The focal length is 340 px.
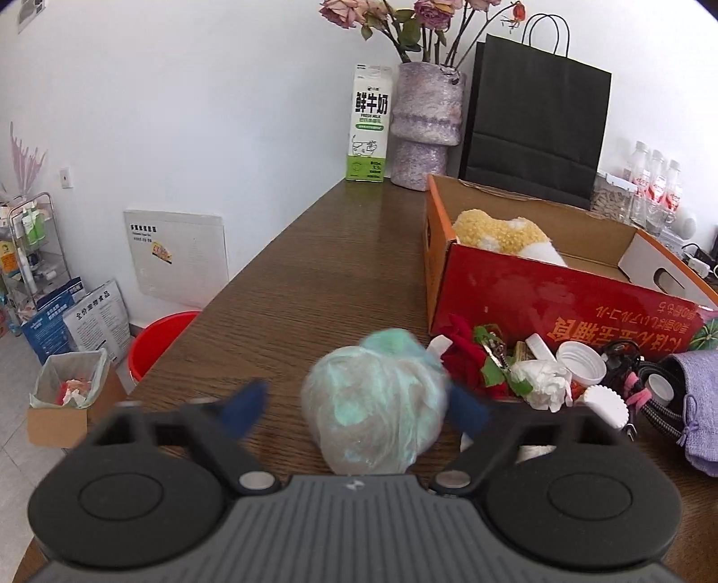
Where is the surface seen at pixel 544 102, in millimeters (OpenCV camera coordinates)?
(334, -352, 450)

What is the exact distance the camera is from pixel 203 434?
75mm

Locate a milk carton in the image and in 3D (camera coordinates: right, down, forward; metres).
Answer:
(368, 126), at (0.023, -0.319, 0.558)

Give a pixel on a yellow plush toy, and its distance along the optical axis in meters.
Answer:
[498, 233], 0.283 meters

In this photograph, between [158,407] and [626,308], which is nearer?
[158,407]

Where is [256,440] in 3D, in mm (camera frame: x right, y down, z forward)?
(-50, 70, 151)

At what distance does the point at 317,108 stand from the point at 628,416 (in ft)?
2.434

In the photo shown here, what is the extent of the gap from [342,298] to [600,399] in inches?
8.02

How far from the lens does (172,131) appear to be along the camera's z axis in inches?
28.54

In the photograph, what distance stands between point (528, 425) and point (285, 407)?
127 mm

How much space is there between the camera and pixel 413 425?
117 millimetres

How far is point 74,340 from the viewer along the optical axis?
2.835 ft

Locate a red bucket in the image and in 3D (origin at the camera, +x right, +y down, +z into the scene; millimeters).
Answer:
[157, 341], at (-612, 128, 902)

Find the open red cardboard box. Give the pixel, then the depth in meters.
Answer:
[539,287], 0.191 meters

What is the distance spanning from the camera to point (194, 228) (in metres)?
0.866

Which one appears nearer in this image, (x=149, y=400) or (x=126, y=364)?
(x=149, y=400)

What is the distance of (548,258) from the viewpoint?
0.848 ft

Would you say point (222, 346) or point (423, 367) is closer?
point (423, 367)

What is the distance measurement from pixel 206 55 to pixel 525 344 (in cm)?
88.8

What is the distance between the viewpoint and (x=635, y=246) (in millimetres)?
351

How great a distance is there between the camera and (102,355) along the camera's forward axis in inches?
26.98
